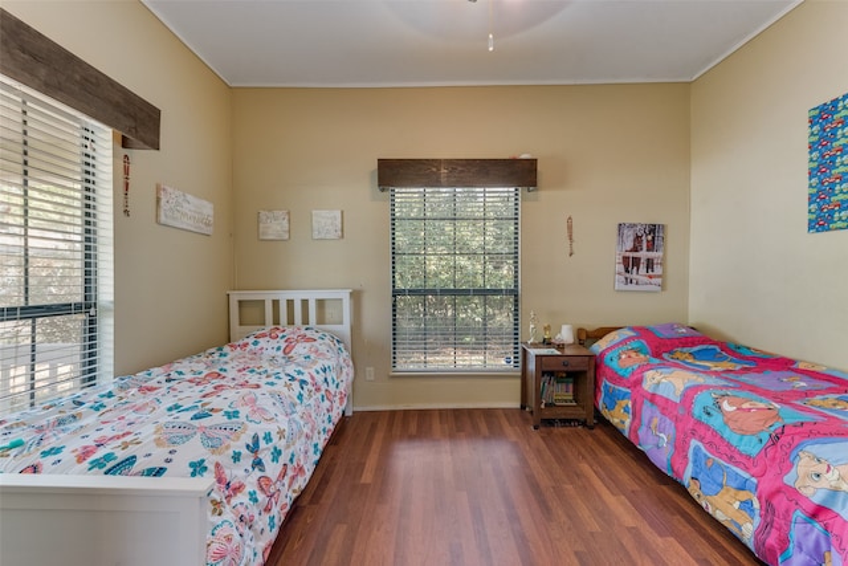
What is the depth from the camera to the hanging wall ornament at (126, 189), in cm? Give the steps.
Edge pixels: (126, 154), (126, 216)
Real span parallel to the image plane ≈ 35.1 cm
Apparent span = 216 − 154 = 62 px
Focal length ≈ 340 px
Distance = focal length × real span ÷ apparent span = 340 × 35.1 ÷ 62 = 192.5 cm
